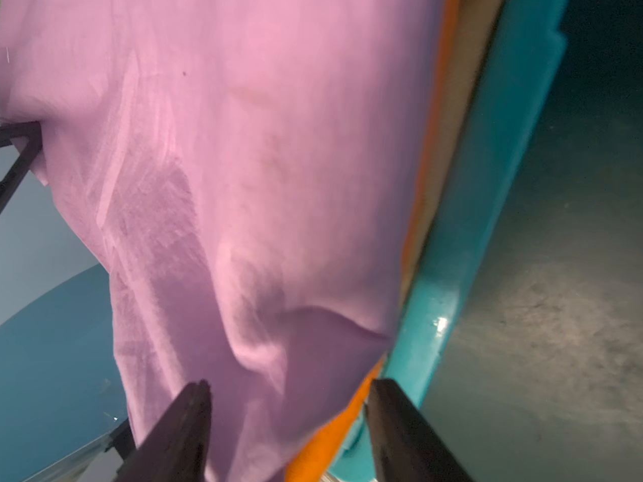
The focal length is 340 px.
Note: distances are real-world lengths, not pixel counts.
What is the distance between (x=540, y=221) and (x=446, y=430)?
0.152 meters

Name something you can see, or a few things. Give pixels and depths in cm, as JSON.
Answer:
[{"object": "basket", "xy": [493, 188], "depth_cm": 10.8}]

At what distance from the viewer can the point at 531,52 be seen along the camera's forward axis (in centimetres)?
9.4

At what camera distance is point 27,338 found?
19.45 inches

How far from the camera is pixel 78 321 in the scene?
541 millimetres

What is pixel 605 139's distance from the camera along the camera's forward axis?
17.3 centimetres

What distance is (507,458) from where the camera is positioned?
238mm

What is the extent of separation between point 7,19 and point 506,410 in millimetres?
444

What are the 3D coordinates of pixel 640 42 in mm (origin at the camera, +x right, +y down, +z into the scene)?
(134, -79, 158)

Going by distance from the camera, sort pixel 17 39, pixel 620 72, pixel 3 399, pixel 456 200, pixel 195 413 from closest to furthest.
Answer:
pixel 195 413 < pixel 456 200 < pixel 620 72 < pixel 17 39 < pixel 3 399

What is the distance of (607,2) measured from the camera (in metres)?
0.160

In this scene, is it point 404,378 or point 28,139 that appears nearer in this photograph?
point 404,378

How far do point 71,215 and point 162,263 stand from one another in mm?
162

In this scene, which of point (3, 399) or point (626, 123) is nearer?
point (626, 123)

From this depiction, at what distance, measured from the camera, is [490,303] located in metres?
0.222

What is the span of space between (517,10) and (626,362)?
17.4 cm

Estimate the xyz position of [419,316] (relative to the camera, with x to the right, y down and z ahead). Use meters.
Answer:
(0.035, 0.026, 0.134)

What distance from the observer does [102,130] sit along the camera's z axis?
191mm
